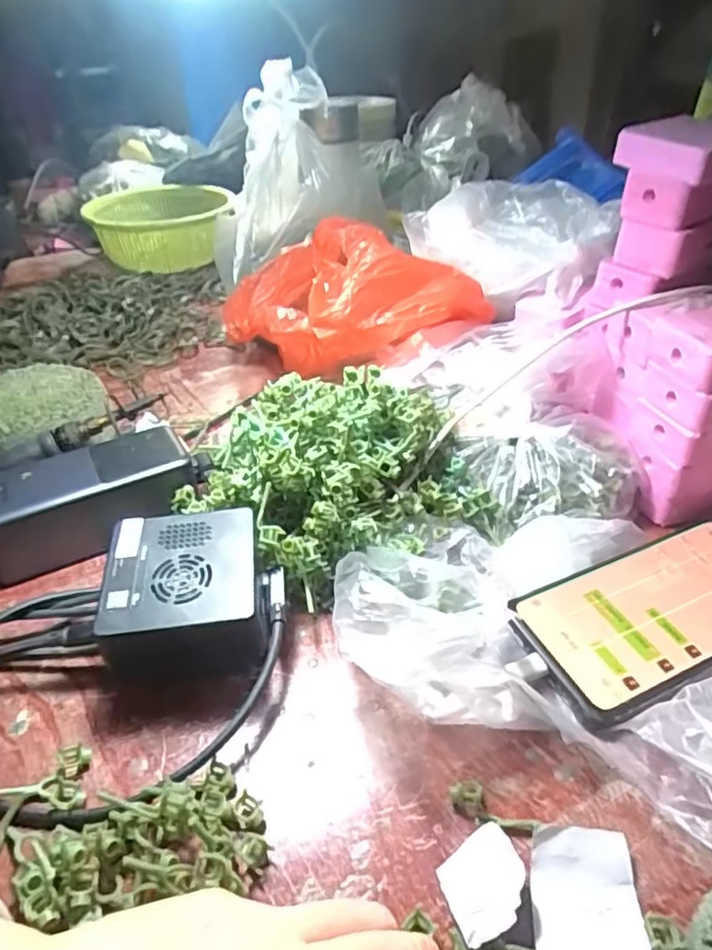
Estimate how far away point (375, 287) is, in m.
0.463
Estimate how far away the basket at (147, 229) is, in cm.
80.8
